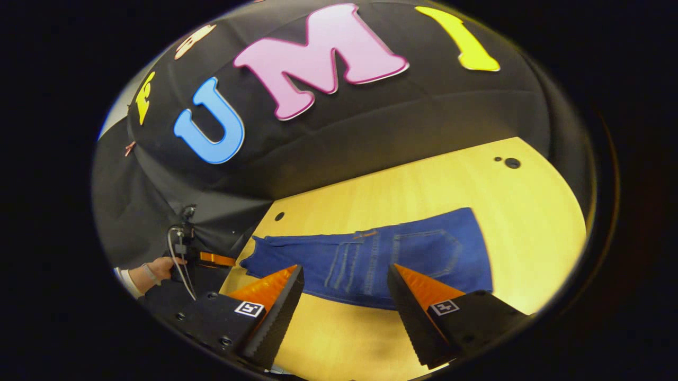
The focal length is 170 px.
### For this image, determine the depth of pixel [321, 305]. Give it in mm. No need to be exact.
About 258 millimeters from the camera.

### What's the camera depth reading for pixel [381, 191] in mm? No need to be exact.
Estimated at 475 millimeters.

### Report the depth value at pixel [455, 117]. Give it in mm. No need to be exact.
Approximately 329 millimeters.

